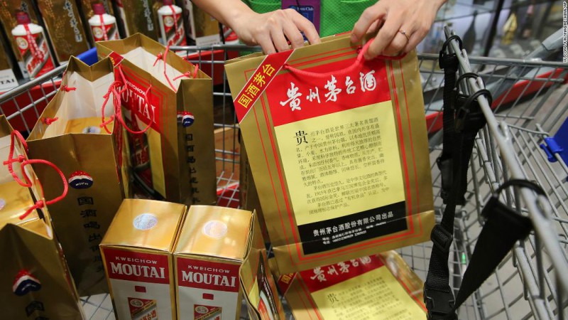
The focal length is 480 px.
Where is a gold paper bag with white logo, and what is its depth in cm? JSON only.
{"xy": [334, 151], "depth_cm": 61.0}
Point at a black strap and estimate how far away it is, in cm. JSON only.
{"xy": [447, 116], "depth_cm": 61.6}
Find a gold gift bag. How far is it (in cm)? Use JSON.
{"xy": [83, 166], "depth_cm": 59.5}
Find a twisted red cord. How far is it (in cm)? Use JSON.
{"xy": [345, 70], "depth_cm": 58.4}
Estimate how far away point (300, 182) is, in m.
0.612
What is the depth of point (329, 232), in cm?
64.2
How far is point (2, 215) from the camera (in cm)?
50.3
